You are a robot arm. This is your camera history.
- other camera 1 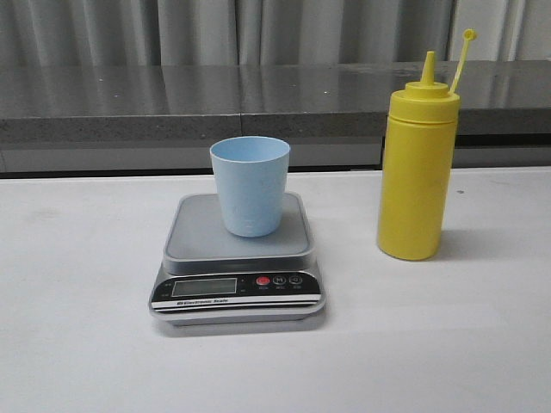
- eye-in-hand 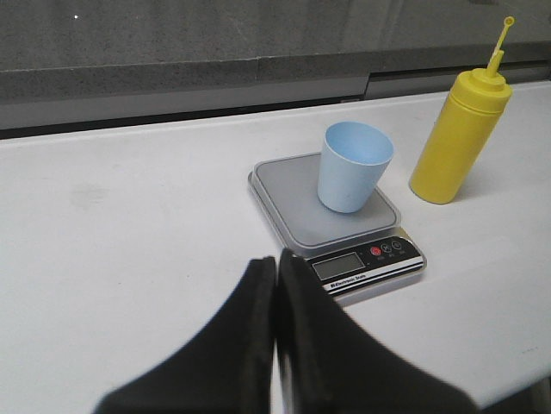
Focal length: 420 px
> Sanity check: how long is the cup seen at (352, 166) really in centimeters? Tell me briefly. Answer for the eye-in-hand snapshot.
The longest side of the cup seen at (352, 166) is approximately 10.2 centimetres.
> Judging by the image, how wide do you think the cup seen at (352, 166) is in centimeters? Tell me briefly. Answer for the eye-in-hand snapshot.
Side to side, the width of the cup seen at (352, 166) is about 6.6 centimetres.
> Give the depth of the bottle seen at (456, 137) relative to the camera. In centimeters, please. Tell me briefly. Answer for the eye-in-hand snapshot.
The camera sees the bottle seen at (456, 137) at a depth of 50.5 centimetres.
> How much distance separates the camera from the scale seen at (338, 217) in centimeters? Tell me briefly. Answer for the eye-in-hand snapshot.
In camera coordinates, the scale seen at (338, 217) has a depth of 47.7 centimetres.
